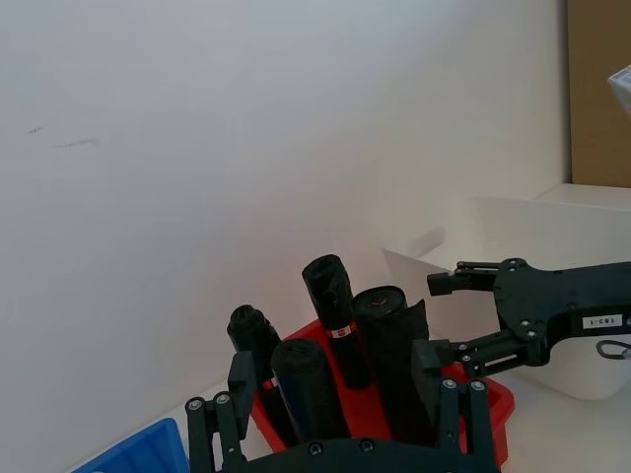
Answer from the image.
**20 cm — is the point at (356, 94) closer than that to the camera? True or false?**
false

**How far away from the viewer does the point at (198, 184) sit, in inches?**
Around 18.8 in.

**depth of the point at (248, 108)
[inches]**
19.3 in, roughly.

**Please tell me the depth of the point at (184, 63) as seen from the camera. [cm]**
Roughly 44.7 cm.

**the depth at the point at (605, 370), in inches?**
Roughly 13.0 in from the viewpoint.

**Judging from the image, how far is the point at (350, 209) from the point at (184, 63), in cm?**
Close to 29.6 cm.

